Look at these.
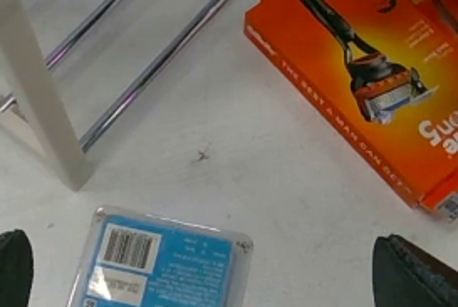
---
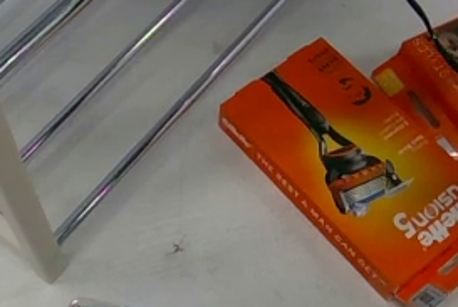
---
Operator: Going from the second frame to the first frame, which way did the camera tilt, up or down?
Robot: down
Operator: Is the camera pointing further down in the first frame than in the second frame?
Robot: yes
